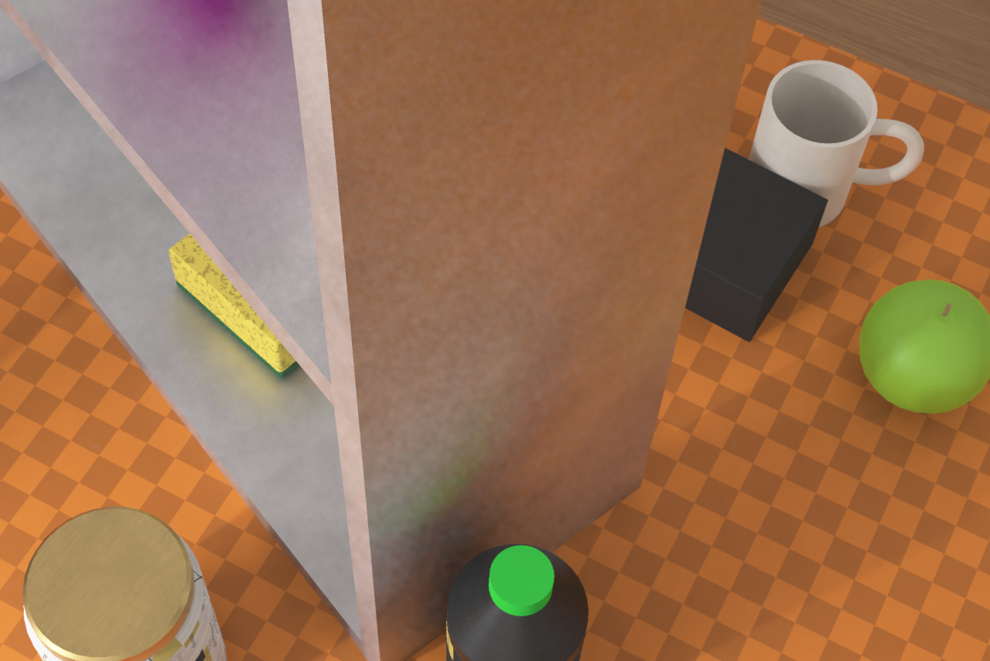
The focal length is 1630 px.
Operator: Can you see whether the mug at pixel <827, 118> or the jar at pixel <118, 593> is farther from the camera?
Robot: the mug
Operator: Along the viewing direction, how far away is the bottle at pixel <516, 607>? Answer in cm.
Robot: 75.3 cm
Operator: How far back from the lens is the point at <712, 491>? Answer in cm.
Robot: 94.1 cm
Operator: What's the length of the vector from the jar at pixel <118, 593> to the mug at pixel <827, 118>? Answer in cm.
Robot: 53.6 cm
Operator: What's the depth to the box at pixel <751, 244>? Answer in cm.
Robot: 96.9 cm
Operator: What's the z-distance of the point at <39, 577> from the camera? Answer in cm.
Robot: 76.7 cm
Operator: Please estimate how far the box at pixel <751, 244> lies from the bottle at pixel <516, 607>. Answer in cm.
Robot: 31.5 cm
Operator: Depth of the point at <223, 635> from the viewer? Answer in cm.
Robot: 88.8 cm
